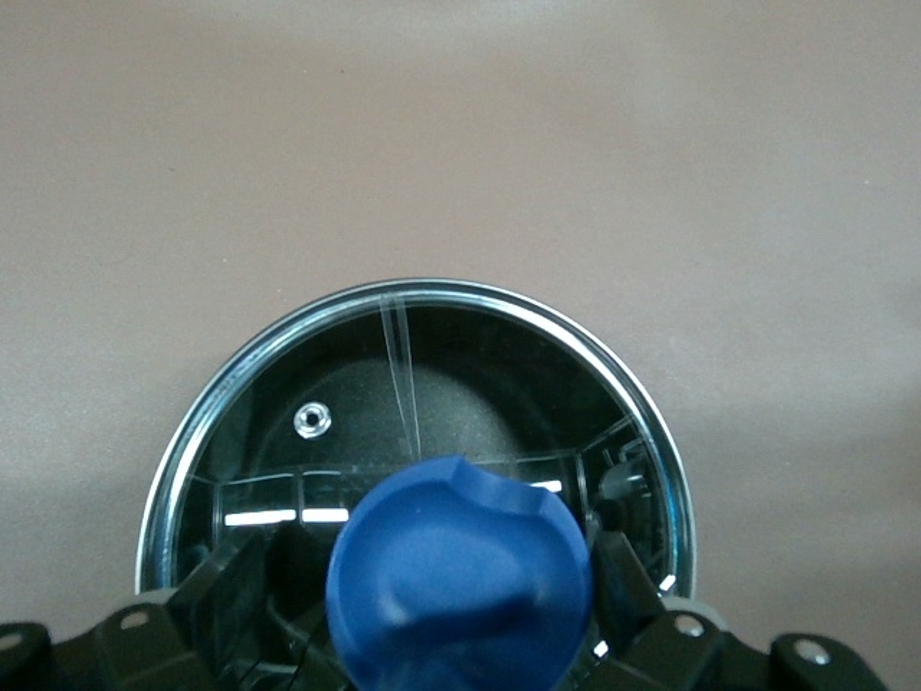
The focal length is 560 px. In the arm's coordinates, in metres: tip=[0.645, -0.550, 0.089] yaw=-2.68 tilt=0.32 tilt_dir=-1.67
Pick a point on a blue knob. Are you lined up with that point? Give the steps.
Blue knob: pixel (459, 579)
Going straight down, the gripper lands at: (430, 562)
Gap right in the image ≈ 0.003 m
Gap up in the image ≈ 0.003 m
Image right, in the arm's axes = (cos(yaw), sin(yaw)) = (cos(-2.68), sin(-2.68)) = (-0.895, -0.445)
Image up, in the arm's axes = (-sin(yaw), cos(yaw)) = (0.445, -0.895)
Move = gap right · image right + gap up · image up = 0.003 · (-0.895, -0.445) + 0.003 · (0.445, -0.895) = (-0.001, -0.004) m
Goal = tip + move = (0.645, -0.550) + (-0.001, -0.004) = (0.644, -0.554) m
Distance to move = √((-0.001)² + (-0.004)²) = 0.004 m
Lined up (within 0.02 m)? 0.004 < 0.02, so yes
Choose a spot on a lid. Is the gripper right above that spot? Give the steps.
Lid: pixel (475, 373)
Going straight down, the gripper lands at: (430, 562)
Gap right in the image ≈ 0.027 m
Gap up in the image ≈ 0.066 m
Image right, in the arm's axes = (cos(yaw), sin(yaw)) = (cos(-2.68), sin(-2.68)) = (-0.895, -0.445)
Image up, in the arm's axes = (-sin(yaw), cos(yaw)) = (0.445, -0.895)
Move = gap right · image right + gap up · image up = 0.027 · (-0.895, -0.445) + 0.066 · (0.445, -0.895) = (0.005, -0.071) m
Goal = tip + move = (0.645, -0.550) + (0.005, -0.071) = (0.650, -0.621) m
Distance to move = √(0.005² + (-0.071)²) = 0.071 m
Lined up (within 0.02 m)? 0.071 ≥ 0.02, so no
